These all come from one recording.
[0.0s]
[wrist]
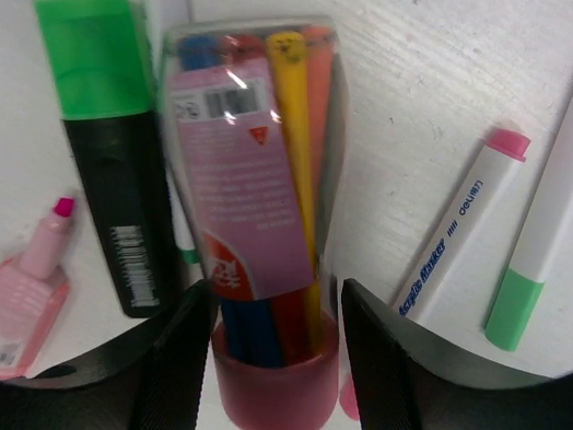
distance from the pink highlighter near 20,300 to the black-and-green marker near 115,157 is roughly three inches
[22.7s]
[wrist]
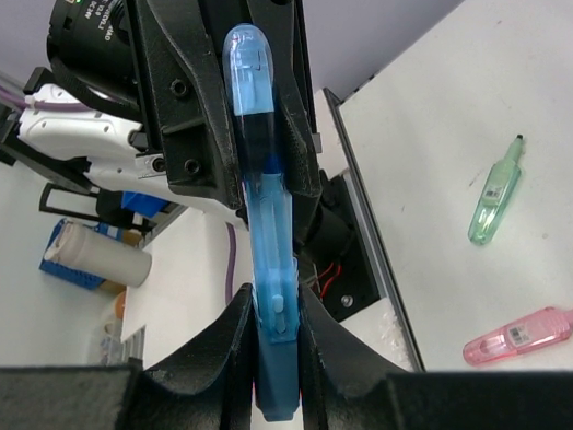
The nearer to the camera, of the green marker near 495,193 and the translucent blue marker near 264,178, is the translucent blue marker.
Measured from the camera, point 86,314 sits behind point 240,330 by ninety-three inches.
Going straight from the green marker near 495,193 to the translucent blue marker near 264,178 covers fourteen inches.
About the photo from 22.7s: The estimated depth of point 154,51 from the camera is six inches.
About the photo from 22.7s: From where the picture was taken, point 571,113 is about sixteen inches away.
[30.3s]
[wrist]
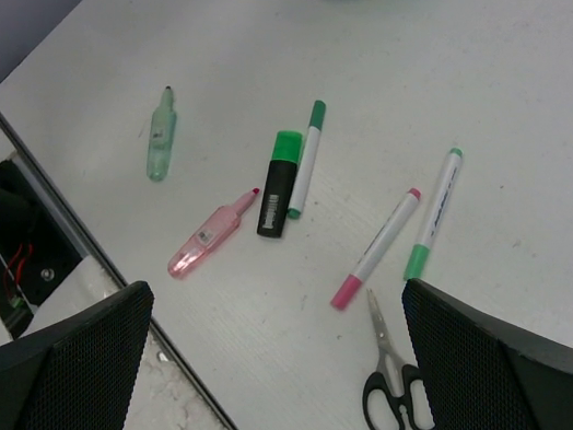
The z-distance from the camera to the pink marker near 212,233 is sixteen inches.
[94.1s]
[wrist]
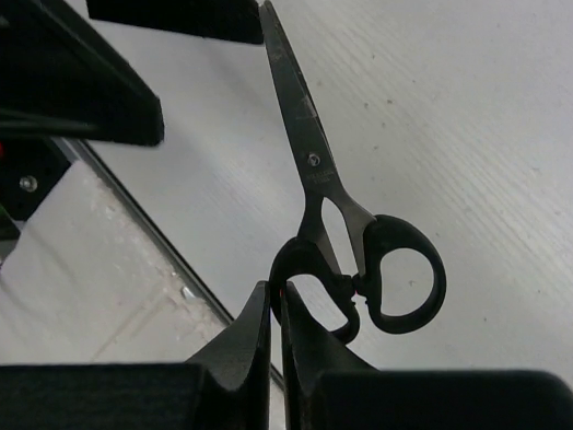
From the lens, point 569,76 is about ten inches away.
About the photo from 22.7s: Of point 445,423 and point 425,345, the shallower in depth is point 445,423.
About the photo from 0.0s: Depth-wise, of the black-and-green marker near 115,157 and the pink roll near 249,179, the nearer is the pink roll.
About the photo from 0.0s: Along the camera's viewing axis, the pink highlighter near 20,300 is six inches out.
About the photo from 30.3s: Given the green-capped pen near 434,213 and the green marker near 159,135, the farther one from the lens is the green marker.
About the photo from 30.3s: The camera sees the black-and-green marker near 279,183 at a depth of sixteen inches.
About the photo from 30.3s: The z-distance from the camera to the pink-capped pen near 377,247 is fourteen inches.
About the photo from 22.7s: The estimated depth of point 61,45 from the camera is nine inches.
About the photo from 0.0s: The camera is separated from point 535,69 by five inches.
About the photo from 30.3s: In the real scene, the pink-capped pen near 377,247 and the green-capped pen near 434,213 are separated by two inches, point to point.
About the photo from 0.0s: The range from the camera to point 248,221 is four inches.
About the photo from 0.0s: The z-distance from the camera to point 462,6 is five inches.
